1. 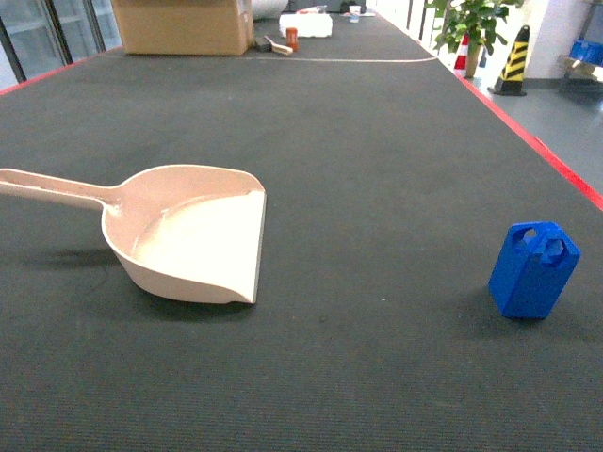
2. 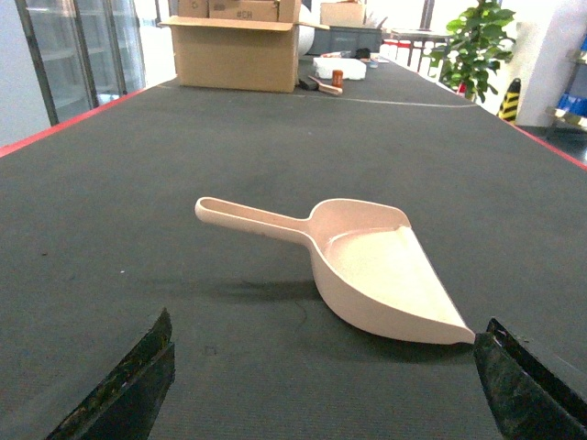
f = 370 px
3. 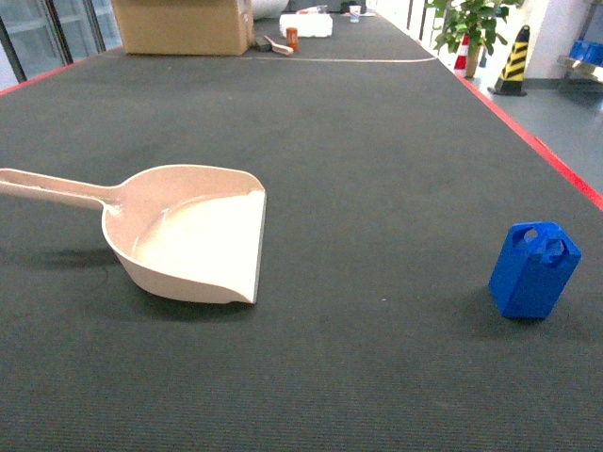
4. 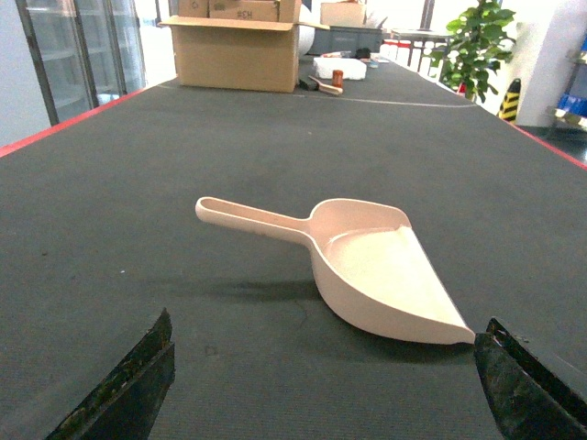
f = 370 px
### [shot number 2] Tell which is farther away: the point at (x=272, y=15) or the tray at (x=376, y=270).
the point at (x=272, y=15)

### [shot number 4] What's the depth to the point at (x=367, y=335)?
around 35.5 cm

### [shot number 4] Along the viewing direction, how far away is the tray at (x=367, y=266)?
around 45.0 cm

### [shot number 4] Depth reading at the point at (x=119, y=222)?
around 51.8 cm

